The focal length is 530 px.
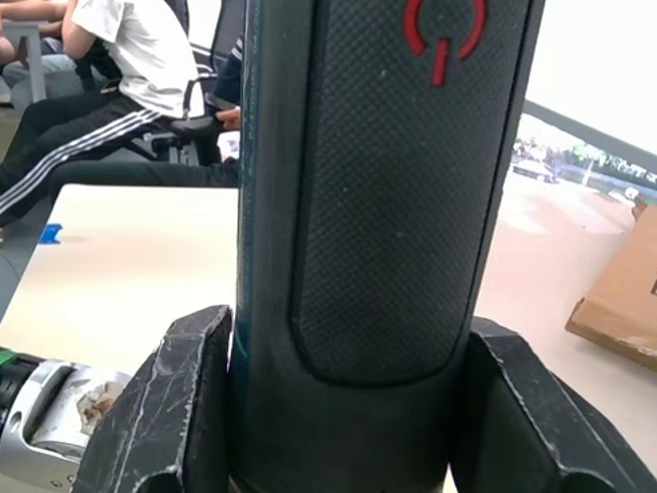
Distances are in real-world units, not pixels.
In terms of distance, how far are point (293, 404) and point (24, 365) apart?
216mm

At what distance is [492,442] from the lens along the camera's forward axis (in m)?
0.071

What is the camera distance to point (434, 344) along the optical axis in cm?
7.0

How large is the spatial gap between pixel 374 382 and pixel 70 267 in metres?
0.459

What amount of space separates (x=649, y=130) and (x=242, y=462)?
100.6 cm

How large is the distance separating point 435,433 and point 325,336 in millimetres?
26

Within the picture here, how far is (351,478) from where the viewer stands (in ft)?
0.242

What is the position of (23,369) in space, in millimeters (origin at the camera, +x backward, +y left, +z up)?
(-231, 140, -56)

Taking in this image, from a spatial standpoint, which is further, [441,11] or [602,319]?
[602,319]

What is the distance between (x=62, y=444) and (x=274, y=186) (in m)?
0.210

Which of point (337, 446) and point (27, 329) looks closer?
point (337, 446)

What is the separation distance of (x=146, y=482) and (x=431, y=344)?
39mm

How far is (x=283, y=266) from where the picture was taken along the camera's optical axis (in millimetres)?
64

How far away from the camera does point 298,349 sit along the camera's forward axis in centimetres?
6.7

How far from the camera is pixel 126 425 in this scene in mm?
61

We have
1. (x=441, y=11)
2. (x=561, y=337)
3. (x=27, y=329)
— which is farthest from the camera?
(x=561, y=337)

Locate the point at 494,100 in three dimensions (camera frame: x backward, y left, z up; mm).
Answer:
(-61, -19, 16)

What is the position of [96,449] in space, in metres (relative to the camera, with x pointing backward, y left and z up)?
(-0.059, 0.027, -0.024)

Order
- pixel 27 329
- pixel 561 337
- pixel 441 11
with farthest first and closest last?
pixel 561 337 > pixel 27 329 > pixel 441 11

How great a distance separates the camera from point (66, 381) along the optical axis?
0.782ft

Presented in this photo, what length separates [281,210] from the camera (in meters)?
0.062

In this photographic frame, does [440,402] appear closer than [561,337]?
Yes

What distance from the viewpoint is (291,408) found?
70mm
